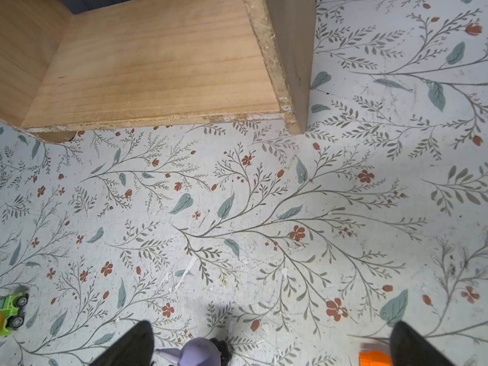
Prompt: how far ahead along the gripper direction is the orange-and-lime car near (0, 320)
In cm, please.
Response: 14.5 centimeters

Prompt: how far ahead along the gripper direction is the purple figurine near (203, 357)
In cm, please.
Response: 6.2 centimeters

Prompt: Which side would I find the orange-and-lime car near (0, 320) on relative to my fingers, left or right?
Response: Left

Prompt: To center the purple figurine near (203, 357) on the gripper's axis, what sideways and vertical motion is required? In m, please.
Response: Left: 0.054 meters, down: 0.114 meters

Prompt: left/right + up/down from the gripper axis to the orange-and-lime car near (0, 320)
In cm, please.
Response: Left: 33.0 centimeters, down: 17.9 centimeters

